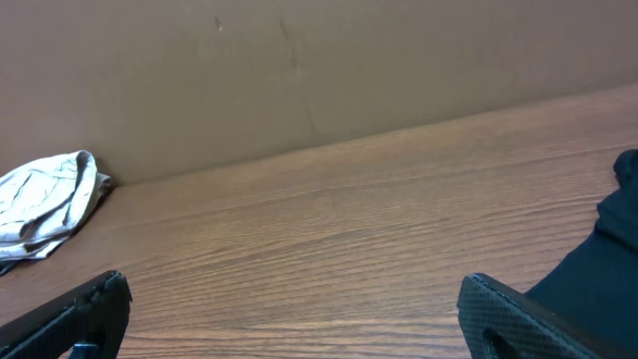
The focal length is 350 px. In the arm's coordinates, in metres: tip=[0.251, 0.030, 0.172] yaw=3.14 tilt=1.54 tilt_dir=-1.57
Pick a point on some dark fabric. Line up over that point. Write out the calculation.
Dark fabric: at (590, 289)
Where the gripper would land: below the image
Offset right in the image ≈ 0.177 m
Offset up in the image ≈ 0.122 m
Image right, in the arm's axes = (cos(yaw), sin(yaw)) = (cos(3.14), sin(3.14)) = (-1.000, 0.002)
Image up, in the arm's axes = (-sin(yaw), cos(yaw)) = (-0.002, -1.000)
Move = offset right × image right + offset up × image up = 0.177 × (-1.000, 0.002) + 0.122 × (-0.002, -1.000) = (-0.177, -0.122) m
New position = tip + move = (0.251, 0.030) + (-0.177, -0.122) = (0.074, -0.092) m
Distance to move = √((-0.177)² + (-0.122)²) = 0.215 m
Lined up before the move (within 0.02 m)? 0.215 ≥ 0.02, so no
